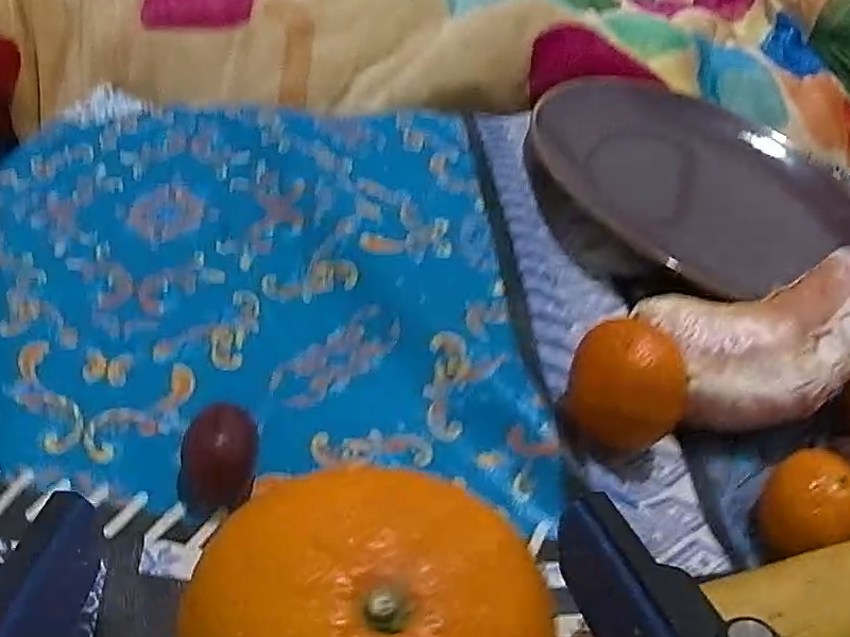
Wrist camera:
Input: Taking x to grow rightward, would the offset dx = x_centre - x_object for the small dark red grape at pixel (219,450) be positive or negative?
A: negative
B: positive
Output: B: positive
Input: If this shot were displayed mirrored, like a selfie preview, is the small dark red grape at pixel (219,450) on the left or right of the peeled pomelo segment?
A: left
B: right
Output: B: right
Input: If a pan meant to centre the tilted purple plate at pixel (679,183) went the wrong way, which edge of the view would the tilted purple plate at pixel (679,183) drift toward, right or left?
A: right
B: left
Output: A: right
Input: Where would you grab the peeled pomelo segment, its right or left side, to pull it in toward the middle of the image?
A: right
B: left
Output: B: left
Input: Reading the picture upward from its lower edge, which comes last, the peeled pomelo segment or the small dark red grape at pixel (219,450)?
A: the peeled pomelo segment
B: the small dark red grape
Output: A: the peeled pomelo segment
